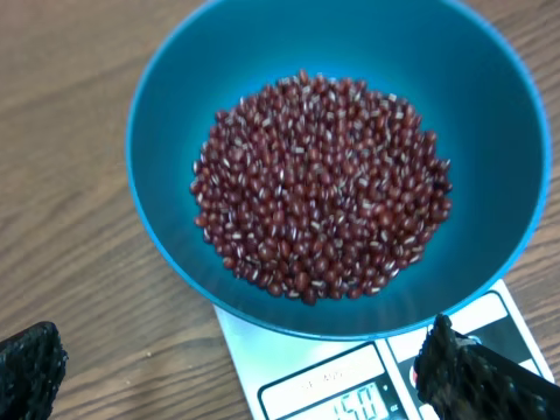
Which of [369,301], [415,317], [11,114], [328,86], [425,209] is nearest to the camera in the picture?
[415,317]

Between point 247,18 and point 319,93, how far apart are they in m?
0.057

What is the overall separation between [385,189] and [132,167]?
0.403 ft

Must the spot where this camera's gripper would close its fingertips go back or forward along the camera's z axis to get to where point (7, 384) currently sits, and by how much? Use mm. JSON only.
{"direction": "back", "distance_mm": 23}

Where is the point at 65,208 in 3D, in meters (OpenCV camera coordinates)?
(-0.149, -0.001, 0.251)

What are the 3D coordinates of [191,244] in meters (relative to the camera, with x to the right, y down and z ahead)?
(-0.042, 0.016, 0.176)

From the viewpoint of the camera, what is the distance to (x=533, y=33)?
29.7cm

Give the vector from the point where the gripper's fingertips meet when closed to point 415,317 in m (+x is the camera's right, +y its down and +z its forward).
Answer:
(0.056, 0.004, 0.042)

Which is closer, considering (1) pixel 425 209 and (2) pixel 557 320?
(1) pixel 425 209

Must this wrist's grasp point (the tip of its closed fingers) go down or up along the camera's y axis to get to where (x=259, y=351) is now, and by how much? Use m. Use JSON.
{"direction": "down", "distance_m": 0.042}

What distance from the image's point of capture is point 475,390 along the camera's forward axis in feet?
0.266

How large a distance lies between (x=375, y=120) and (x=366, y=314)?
4.37 inches

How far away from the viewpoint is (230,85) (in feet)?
0.696

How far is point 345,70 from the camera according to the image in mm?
223

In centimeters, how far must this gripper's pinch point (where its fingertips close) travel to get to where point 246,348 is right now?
11.7

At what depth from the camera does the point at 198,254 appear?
0.572 ft

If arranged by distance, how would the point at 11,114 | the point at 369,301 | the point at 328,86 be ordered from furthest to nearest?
the point at 11,114
the point at 328,86
the point at 369,301

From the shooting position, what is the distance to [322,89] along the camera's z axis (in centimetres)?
21.9

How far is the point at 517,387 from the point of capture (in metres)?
0.069

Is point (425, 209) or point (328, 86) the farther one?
point (328, 86)

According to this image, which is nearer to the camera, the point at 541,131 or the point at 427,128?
the point at 541,131

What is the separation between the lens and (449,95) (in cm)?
19.7

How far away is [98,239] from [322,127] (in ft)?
0.530

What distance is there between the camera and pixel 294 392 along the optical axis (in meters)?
0.199

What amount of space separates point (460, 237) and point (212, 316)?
14.2 cm

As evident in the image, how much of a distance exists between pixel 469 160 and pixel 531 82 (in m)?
0.043

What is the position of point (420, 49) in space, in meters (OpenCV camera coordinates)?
(0.070, -0.081, 0.196)
